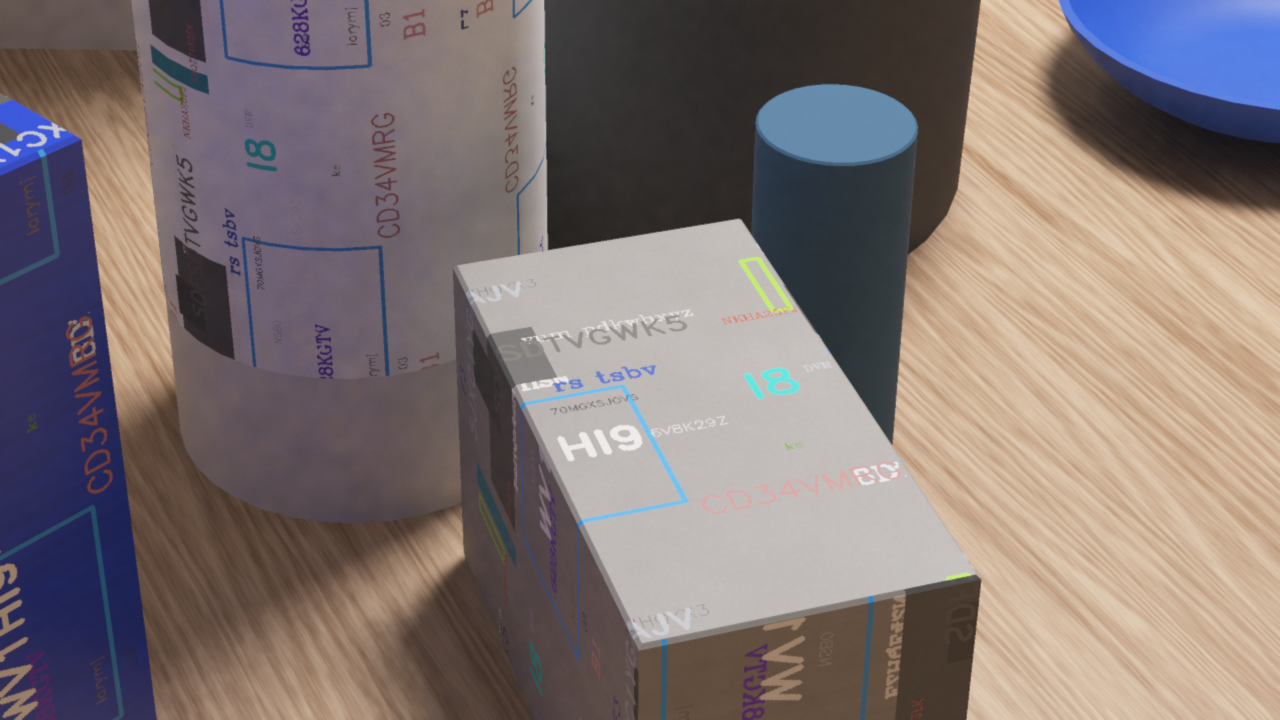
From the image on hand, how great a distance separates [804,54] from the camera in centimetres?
62.6

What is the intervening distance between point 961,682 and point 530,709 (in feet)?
0.351

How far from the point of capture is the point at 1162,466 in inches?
24.23

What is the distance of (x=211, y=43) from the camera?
53.2cm

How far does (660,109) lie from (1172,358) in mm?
142

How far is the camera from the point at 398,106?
537mm

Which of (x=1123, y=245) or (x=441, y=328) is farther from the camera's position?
(x=1123, y=245)

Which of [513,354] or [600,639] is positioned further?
[513,354]

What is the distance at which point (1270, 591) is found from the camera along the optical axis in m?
0.578

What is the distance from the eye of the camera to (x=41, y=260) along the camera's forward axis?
0.417 meters

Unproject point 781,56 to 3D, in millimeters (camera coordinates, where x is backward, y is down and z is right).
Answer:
(-624, -72, 34)

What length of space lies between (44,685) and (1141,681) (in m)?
0.230

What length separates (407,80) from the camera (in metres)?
0.534

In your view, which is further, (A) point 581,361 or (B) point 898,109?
(B) point 898,109

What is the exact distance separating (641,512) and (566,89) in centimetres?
18.0

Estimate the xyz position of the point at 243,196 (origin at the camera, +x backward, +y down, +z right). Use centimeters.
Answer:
(-55.0, -3.4, -8.3)

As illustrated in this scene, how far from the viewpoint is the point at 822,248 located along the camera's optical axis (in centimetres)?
57.3

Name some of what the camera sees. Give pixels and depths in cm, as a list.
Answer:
- cylinder (841, 223): 56.9 cm
